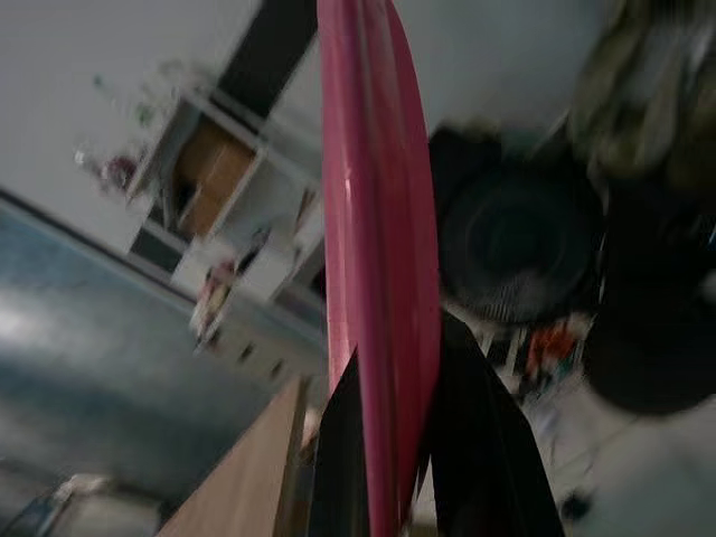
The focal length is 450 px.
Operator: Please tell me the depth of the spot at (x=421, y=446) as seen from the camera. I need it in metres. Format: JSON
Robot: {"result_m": 0.074}
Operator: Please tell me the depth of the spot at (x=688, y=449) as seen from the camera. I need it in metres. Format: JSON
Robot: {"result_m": 0.800}
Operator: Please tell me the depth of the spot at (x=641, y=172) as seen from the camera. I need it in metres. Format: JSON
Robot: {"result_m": 0.902}
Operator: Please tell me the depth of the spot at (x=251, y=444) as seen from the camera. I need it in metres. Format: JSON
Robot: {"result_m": 0.844}
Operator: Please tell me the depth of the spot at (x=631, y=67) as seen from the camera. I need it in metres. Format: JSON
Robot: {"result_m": 0.997}
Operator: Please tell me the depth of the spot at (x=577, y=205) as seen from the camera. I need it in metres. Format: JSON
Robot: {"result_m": 0.905}
